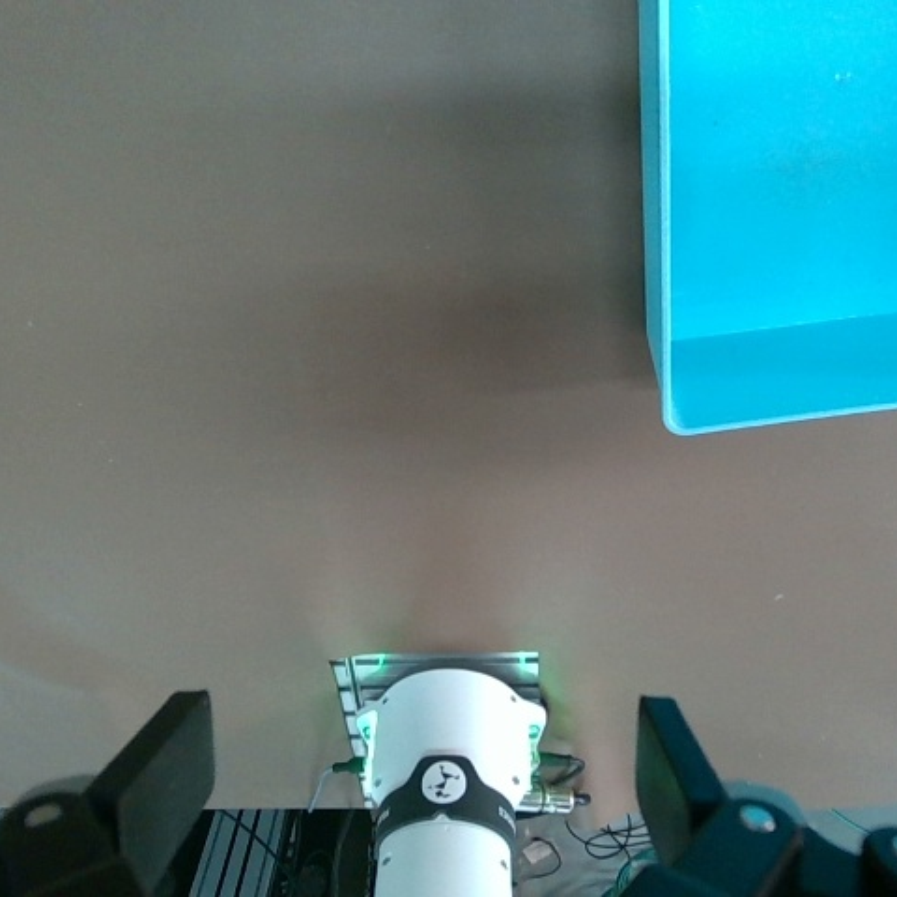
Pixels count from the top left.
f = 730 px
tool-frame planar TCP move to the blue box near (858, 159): 23.8 centimeters right, 20.1 centimeters up
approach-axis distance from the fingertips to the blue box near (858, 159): 28.4 centimeters
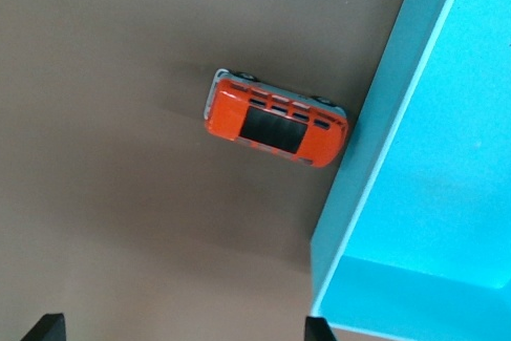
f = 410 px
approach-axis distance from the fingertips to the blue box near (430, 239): 25.1 centimeters
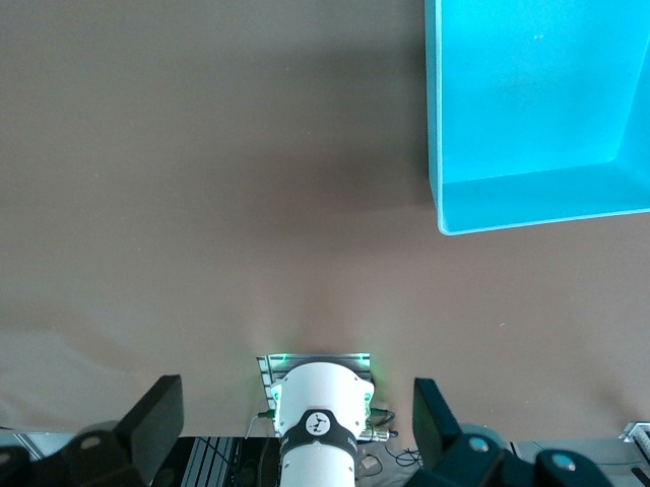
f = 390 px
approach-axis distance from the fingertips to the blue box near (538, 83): 27.7 centimeters
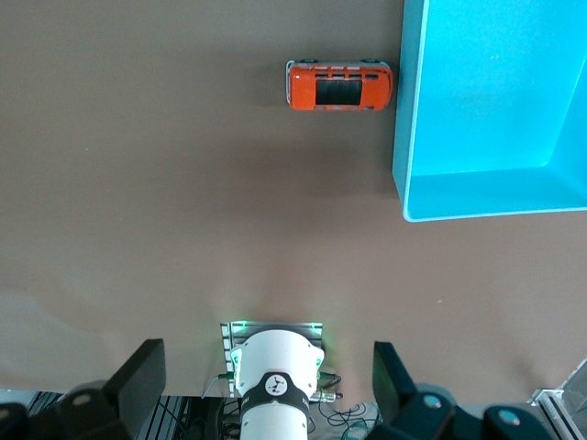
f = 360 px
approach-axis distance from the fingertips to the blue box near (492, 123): 31.3 centimeters
